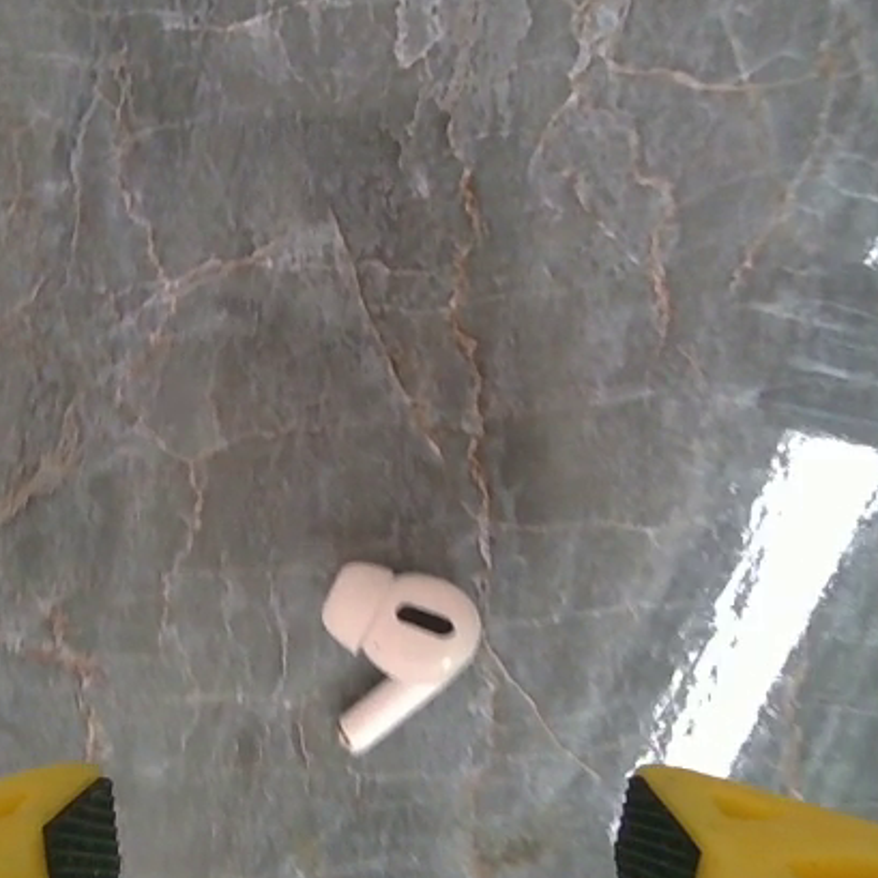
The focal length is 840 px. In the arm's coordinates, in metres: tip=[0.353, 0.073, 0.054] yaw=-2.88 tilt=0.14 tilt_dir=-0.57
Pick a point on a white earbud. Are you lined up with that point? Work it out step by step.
White earbud: pixel (415, 623)
Spot straight below the gripper: (385, 675)
Gap right in the image ≈ 0.004 m
Gap up in the image ≈ 0.007 m
Image right, in the arm's axes = (cos(yaw), sin(yaw)) = (cos(-2.88), sin(-2.88)) = (-0.966, -0.259)
Image up, in the arm's axes = (-sin(yaw), cos(yaw)) = (0.259, -0.966)
Move = gap right × image right + gap up × image up = 0.004 × (-0.966, -0.259) + 0.007 × (0.259, -0.966) = (-0.002, -0.008) m
New position = tip + move = (0.353, 0.073) + (-0.002, -0.008) = (0.351, 0.065) m
Length of the move = √((-0.002)² + (-0.008)²) = 0.008 m
Lined up (within 0.02 m)? 0.008 < 0.02, so yes
